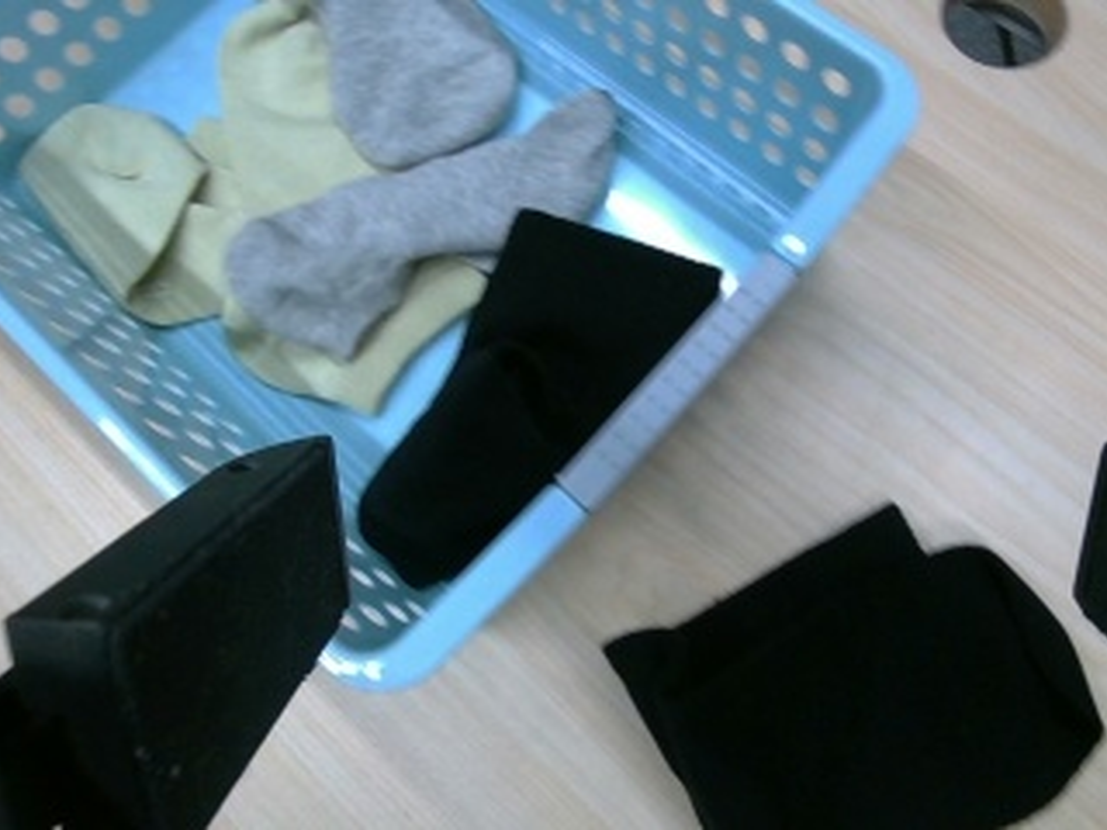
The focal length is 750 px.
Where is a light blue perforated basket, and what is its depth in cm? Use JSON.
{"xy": [769, 98], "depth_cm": 24.1}
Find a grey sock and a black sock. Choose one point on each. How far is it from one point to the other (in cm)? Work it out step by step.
Grey sock: pixel (319, 257), depth: about 25.7 cm
Black sock: pixel (596, 299), depth: about 25.3 cm
Offset across the image: about 9.6 cm
Depth offset = 25.7 - 25.3 = 0.4 cm
Distance = sqrt(offset across the image^2 + depth offset^2) = sqrt(9.6^2 + 0.4^2) = 9.6 cm
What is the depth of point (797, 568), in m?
0.249
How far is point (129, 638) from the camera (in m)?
0.054
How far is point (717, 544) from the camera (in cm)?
25.3
